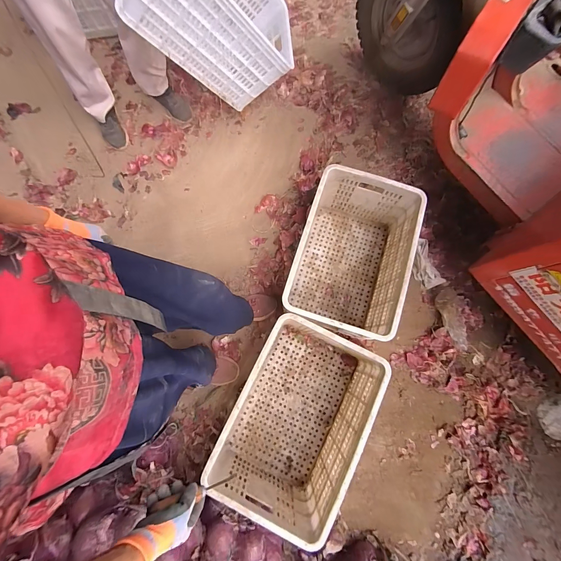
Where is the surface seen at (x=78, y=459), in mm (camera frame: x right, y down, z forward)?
(-206, 182, 290)

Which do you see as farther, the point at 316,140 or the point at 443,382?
the point at 316,140

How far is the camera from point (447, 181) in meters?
1.19

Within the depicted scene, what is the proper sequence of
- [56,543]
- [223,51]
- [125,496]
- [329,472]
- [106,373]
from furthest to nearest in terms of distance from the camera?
[223,51]
[329,472]
[125,496]
[56,543]
[106,373]

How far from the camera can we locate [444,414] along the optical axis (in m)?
1.02

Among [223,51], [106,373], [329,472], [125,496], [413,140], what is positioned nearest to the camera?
[106,373]

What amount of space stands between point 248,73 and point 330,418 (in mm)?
1304

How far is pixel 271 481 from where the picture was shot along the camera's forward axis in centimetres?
92.9

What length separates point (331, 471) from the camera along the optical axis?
0.85 meters

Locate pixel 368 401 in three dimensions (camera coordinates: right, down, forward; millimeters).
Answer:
(257, 353, 828)

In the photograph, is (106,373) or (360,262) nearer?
(106,373)

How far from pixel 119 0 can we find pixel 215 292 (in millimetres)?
914

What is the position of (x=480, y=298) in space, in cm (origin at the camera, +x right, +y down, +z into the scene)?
(77.3, 7.0, 110.1)

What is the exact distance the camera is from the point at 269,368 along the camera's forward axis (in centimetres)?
106.9

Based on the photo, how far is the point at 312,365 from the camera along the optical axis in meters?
1.07

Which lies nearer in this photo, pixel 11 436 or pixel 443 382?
pixel 11 436

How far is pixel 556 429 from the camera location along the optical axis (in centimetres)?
103.8

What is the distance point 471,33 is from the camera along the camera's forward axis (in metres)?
0.58

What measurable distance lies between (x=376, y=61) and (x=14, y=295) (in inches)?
62.76

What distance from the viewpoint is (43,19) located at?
2.778ft

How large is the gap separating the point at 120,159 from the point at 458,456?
5.859 feet

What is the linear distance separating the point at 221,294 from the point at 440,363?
850 mm

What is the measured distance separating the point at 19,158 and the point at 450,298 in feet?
6.21
